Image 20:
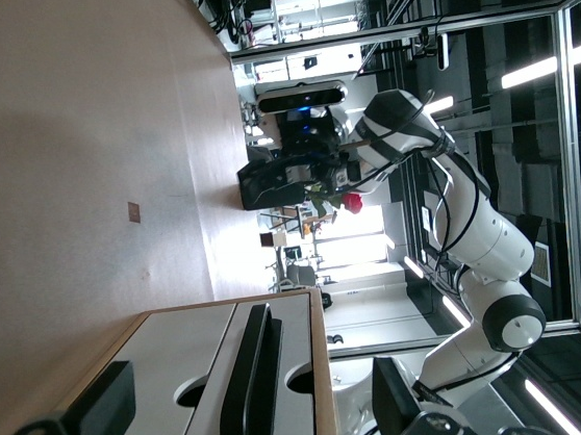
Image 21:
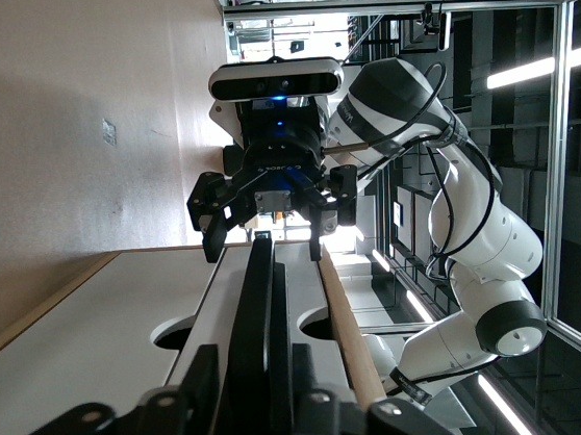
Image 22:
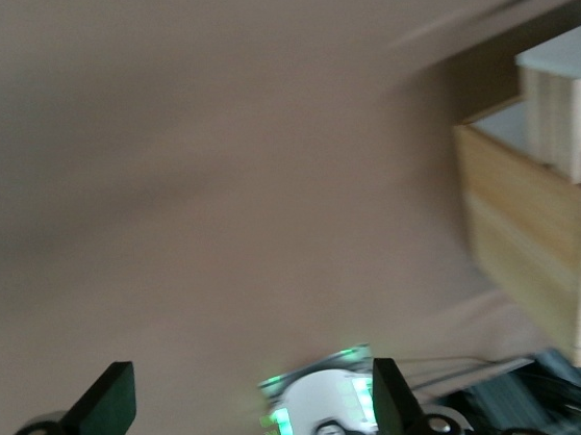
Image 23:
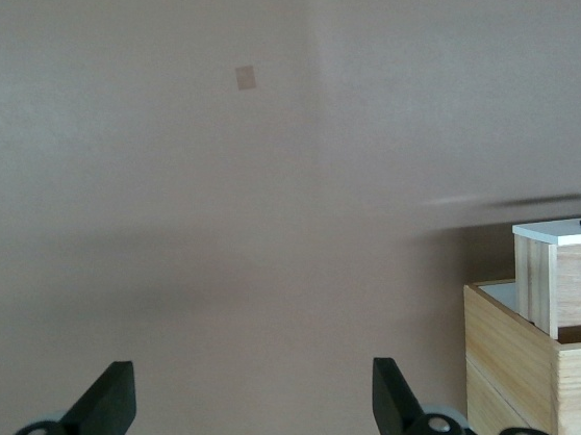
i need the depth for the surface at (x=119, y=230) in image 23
564 mm, roughly.
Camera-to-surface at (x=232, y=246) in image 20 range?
Somewhere near 1020 mm.
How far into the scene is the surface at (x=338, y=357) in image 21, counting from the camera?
It's about 191 mm away.
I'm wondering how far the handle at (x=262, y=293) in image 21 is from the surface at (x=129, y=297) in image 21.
Roughly 132 mm.
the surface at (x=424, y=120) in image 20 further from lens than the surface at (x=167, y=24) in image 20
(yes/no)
No
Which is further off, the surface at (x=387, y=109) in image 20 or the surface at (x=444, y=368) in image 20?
The surface at (x=444, y=368) in image 20 is farther.
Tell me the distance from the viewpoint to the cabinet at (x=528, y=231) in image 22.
Looks like 453 mm.
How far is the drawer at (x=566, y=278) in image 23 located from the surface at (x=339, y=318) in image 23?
roughly 287 mm
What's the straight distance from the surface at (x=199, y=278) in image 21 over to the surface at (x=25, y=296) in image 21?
112 mm
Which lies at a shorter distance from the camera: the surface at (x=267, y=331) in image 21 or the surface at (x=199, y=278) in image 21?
The nearer one is the surface at (x=267, y=331) in image 21.
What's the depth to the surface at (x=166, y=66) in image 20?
686 mm from the camera.
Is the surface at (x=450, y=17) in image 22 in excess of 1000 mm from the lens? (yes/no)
No
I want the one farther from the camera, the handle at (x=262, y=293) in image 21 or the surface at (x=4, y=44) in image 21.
the surface at (x=4, y=44) in image 21
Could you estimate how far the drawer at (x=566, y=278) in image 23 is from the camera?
Roughly 455 mm.
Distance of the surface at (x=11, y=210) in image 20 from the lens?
I'd estimate 280 mm.
